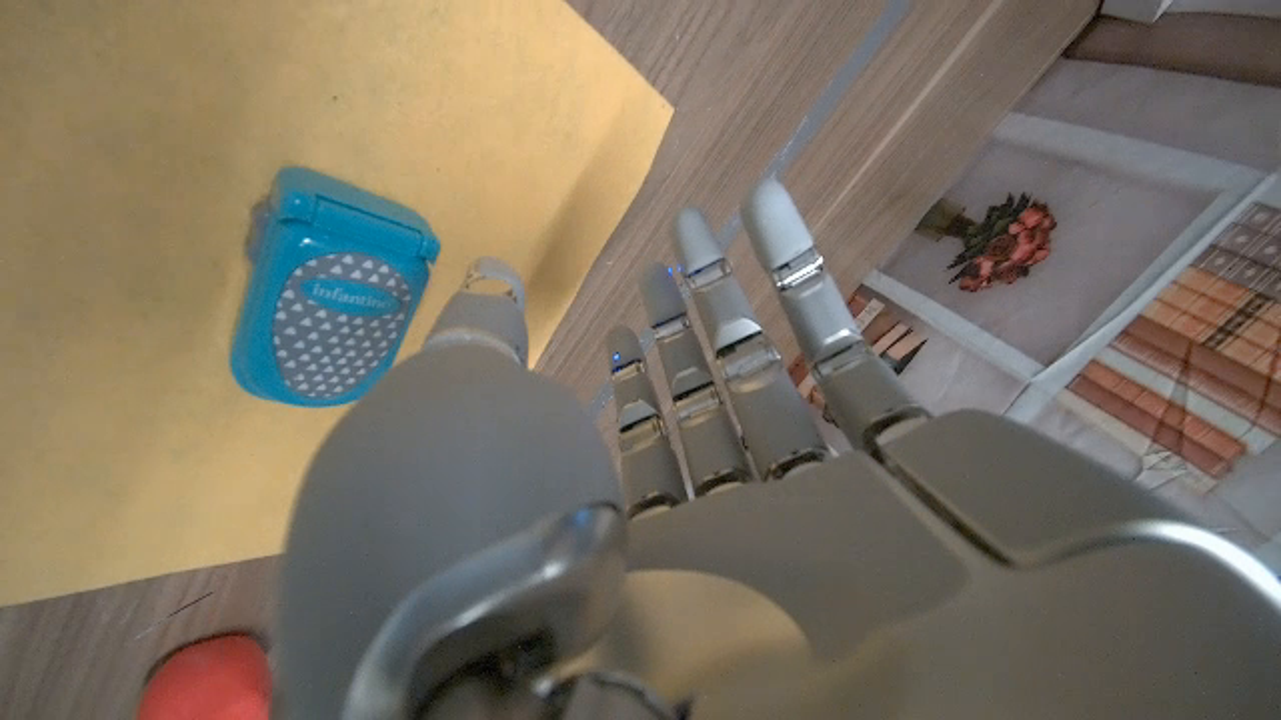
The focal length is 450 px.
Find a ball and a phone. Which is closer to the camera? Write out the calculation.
Ball: pixel (201, 689), depth ≈ 24.0 cm
Phone: pixel (329, 311), depth ≈ 15.8 cm
Compare the depths: 15.8 < 24.0
Answer: phone
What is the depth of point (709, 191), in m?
0.276
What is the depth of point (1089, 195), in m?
0.398
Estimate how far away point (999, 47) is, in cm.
36.6
